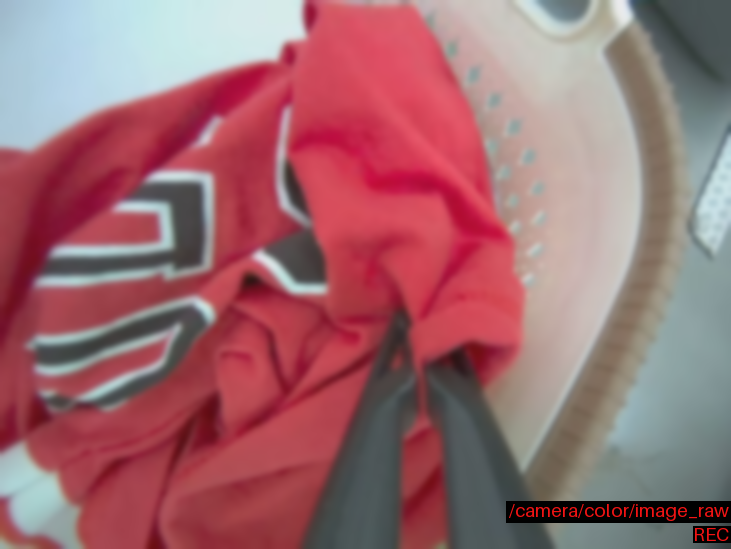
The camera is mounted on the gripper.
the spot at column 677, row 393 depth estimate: 0.254 meters
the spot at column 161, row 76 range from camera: 0.160 meters
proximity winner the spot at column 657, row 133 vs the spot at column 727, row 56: the spot at column 657, row 133
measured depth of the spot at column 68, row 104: 0.152 meters
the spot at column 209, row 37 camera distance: 0.165 meters
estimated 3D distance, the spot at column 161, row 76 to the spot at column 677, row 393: 0.379 meters
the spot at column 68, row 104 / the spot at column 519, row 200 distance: 0.173 meters
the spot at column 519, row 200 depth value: 0.133 meters
